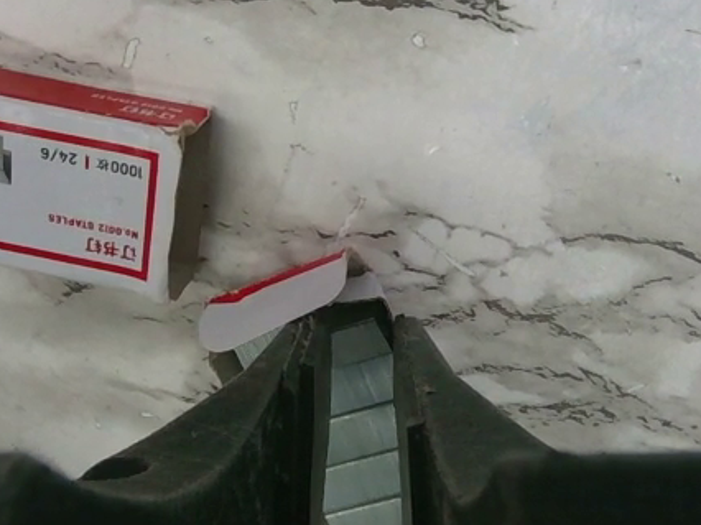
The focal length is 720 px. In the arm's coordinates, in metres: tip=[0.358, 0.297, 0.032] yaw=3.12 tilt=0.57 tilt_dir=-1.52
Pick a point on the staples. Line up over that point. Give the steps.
Staples: pixel (361, 425)
Where the gripper would land: (363, 310)
Gap right in the picture ≈ -0.001 m
Gap up in the picture ≈ -0.030 m
Picture right, in the arm's axes = (cos(yaw), sin(yaw)) = (cos(3.12), sin(3.12)) = (-1.000, 0.022)
Picture up, in the arm's axes = (-sin(yaw), cos(yaw)) = (-0.022, -1.000)
Move = gap right × picture right + gap up × picture up = -0.001 × (-1.000, 0.022) + (-0.030) × (-0.022, -1.000) = (0.002, 0.030) m
Goal = tip + move = (0.358, 0.297) + (0.002, 0.030) = (0.360, 0.327) m
Distance to move = √(0.002² + 0.030²) = 0.030 m
Lined up before the move (within 0.02 m)? 0.030 ≥ 0.02, so no
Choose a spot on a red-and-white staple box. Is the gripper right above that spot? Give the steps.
Red-and-white staple box: pixel (20, 178)
Where the gripper would land: (363, 310)
Gap right in the picture ≈ -0.066 m
Gap up in the picture ≈ 0.034 m
Picture right, in the arm's axes = (cos(yaw), sin(yaw)) = (cos(3.12), sin(3.12)) = (-1.000, 0.022)
Picture up, in the arm's axes = (-sin(yaw), cos(yaw)) = (-0.022, -1.000)
Move = gap right × picture right + gap up × picture up = -0.066 × (-1.000, 0.022) + 0.034 × (-0.022, -1.000) = (0.065, -0.035) m
Goal = tip + move = (0.358, 0.297) + (0.065, -0.035) = (0.423, 0.262) m
Distance to move = √(0.065² + (-0.035)²) = 0.074 m
Lined up (within 0.02 m)? 0.074 ≥ 0.02, so no
